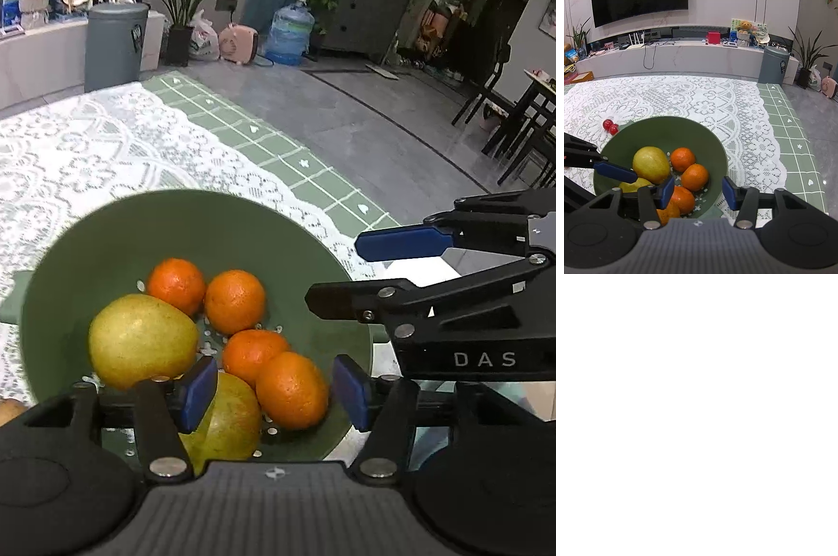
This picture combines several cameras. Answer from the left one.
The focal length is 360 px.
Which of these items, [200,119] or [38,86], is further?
[38,86]

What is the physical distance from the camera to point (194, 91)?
52.9 centimetres

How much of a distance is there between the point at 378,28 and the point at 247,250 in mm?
3235

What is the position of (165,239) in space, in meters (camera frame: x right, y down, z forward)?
(-0.080, -0.027, 0.245)

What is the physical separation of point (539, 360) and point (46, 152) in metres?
0.471

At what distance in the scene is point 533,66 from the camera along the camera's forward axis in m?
2.760

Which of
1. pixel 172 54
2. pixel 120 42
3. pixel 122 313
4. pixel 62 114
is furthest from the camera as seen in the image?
pixel 172 54

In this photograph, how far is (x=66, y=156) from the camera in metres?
0.348

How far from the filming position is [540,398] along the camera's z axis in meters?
0.344

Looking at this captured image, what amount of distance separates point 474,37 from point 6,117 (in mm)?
5329

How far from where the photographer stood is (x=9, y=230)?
264 mm

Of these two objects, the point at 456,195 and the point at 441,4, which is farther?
the point at 441,4

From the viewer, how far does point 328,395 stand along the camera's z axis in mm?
204

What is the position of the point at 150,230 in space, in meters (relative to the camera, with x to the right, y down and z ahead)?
(-0.088, -0.033, 0.234)

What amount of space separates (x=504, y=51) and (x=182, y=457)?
3.160 metres

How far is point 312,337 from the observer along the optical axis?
0.829ft

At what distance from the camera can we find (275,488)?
0.055 m

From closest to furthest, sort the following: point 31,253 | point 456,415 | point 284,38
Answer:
point 456,415 → point 31,253 → point 284,38

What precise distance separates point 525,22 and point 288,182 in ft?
15.236

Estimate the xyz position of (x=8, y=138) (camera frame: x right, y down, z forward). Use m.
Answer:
(-0.352, -0.183, 0.342)

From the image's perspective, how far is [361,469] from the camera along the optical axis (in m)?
0.061

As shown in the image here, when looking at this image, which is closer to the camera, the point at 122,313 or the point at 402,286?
the point at 402,286

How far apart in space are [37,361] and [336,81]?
8.012ft
